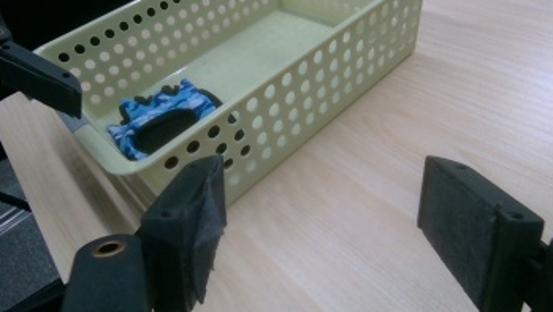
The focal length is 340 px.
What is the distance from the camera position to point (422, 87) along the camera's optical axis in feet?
0.97

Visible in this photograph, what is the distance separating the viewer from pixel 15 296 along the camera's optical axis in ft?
3.25

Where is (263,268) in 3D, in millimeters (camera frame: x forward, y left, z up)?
(217, 8, -71)

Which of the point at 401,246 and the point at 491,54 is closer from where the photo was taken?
the point at 401,246

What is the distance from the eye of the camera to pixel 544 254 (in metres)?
0.06

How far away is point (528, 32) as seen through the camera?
31.7 cm

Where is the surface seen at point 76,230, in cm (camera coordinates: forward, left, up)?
(26.8, 15.3, -5.7)

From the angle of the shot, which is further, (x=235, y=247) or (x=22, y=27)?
(x=22, y=27)

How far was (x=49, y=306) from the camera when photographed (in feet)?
1.26

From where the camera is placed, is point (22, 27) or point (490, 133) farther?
point (22, 27)

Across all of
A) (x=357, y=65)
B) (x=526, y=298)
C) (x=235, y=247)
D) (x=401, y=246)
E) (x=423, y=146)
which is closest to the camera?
(x=526, y=298)

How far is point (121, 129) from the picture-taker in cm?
30.0

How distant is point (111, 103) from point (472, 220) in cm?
35.8

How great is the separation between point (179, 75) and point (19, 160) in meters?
0.17

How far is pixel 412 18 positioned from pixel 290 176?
176 millimetres

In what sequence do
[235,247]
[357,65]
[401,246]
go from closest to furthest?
[401,246] → [235,247] → [357,65]

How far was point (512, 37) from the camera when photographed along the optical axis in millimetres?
317

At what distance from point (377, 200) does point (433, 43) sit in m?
0.19

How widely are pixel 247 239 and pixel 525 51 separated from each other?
0.970ft

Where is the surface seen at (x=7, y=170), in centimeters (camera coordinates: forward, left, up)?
(131.6, 100.5, -5.4)

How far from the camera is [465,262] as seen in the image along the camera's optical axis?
7.7 cm

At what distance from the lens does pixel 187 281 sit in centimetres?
6.9

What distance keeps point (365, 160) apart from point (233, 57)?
0.672ft
